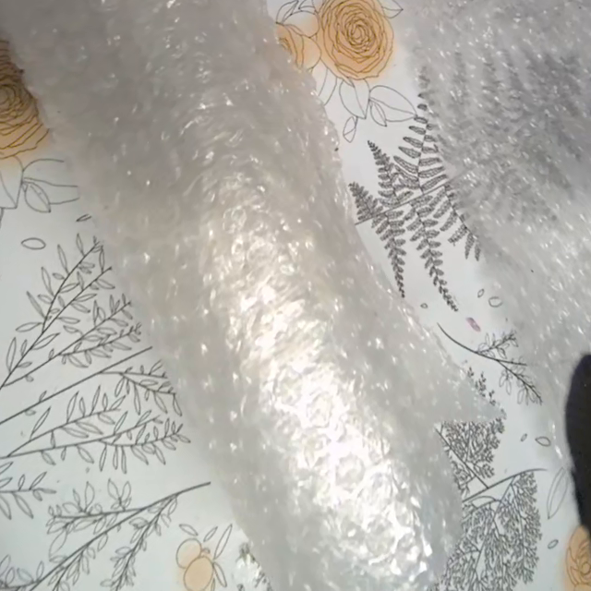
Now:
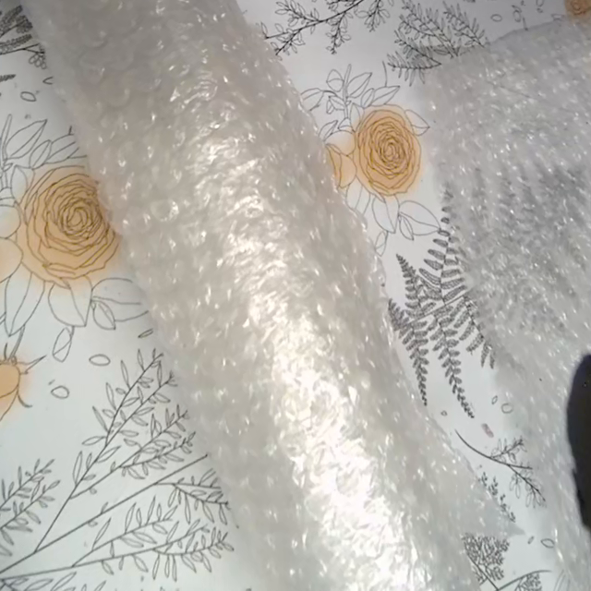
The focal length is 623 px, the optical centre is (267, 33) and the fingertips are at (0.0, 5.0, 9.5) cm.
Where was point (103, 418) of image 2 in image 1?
[39, 304]
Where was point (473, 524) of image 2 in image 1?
[454, 412]
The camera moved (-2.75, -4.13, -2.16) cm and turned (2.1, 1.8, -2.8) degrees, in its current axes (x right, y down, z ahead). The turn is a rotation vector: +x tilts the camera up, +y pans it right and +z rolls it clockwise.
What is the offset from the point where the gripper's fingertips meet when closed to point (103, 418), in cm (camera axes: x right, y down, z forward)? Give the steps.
Same point in image 1: (39, 304)
Lens distortion: small
Corrected for the turn = (39, 304) rotated by (-2.1, -1.8, 2.8) degrees = (-1, 323)
Shift in x = -1 - 103 = -104 px
Pixels from centre = -1 - 267 = -268 px
Depth = (focal length * move right - pixels from centre * move ahead) / shift = (623 * (-2.75) - (-268) * (-2.16)) / (-104) = (-1713.25 - 578.88) / (-104) = -2292.13 / (-104) = 22.0 cm
Right of the camera ~ -5.8 cm
Down from the camera ~ 12.8 cm
Offset = (right, down, depth) - fingertips = (-5.8, 12.8, 22.0) - (0.0, 5.0, 9.5) = (-5.8, 7.8, 12.5) cm
Would the fingertips close on that exact spot? no
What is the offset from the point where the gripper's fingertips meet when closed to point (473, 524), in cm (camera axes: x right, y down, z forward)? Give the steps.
Same point in image 1: (454, 412)
Lens distortion: small, but non-square pixels can throw off triangulation
Depth ~ 23.0 cm
Right of the camera ~ 7.6 cm
Down from the camera ~ 17.0 cm
Offset = (right, down, depth) - fingertips = (7.6, 17.0, 23.0) - (0.0, 5.0, 9.5) = (7.6, 12.0, 13.5) cm
Would the fingertips close on that exact spot? no
